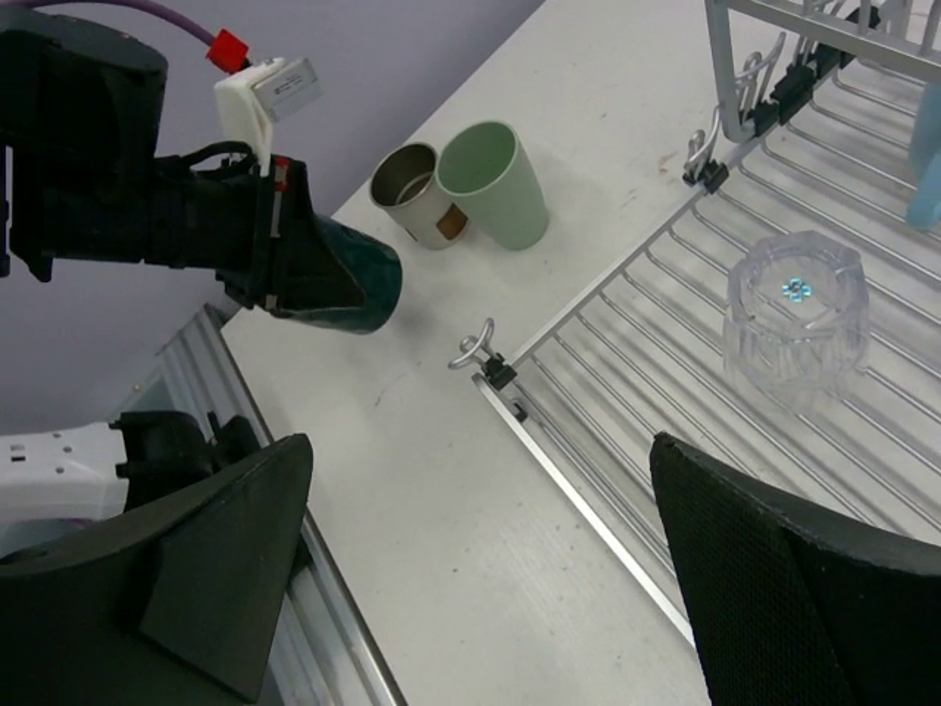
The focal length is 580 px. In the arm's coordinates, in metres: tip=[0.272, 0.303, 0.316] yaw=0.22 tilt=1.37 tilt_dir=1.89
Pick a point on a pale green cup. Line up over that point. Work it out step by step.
Pale green cup: at (507, 190)
Going straight down, the gripper lands at: (672, 570)
Offset right in the picture ≈ -0.076 m
Offset up in the picture ≈ 0.289 m
Picture right, in the arm's axes = (cos(yaw), sin(yaw)) = (cos(0.22), sin(0.22)) = (0.976, 0.218)
Picture up, in the arm's axes = (-sin(yaw), cos(yaw)) = (-0.218, 0.976)
Move = offset right × picture right + offset up × picture up = -0.076 × (0.976, 0.218) + 0.289 × (-0.218, 0.976) = (-0.137, 0.265) m
New position = tip + move = (0.272, 0.303) + (-0.137, 0.265) = (0.135, 0.568) m
Length of the move = √((-0.137)² + 0.265²) = 0.298 m
Lined up before moving (within 0.02 m)? 0.298 ≥ 0.02, so no
